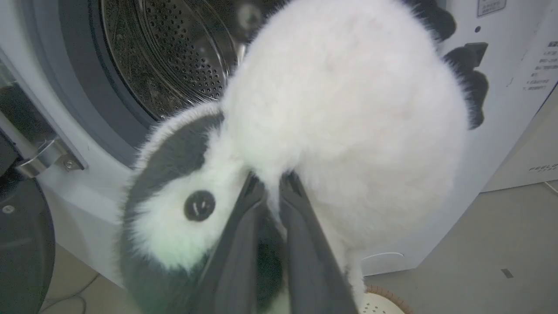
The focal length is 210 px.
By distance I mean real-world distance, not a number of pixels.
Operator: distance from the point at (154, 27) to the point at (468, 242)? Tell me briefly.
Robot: Straight line: 0.931 metres.
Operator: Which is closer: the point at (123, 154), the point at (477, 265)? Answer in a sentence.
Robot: The point at (123, 154) is in front.
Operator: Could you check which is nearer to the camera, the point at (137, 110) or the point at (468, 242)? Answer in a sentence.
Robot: It's the point at (137, 110).
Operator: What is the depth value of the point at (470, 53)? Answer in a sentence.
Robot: It's 0.183 metres away.
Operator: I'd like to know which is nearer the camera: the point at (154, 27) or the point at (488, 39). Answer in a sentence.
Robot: It's the point at (488, 39).
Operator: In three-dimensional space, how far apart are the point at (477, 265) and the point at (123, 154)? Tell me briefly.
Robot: Best guess: 0.731 metres.
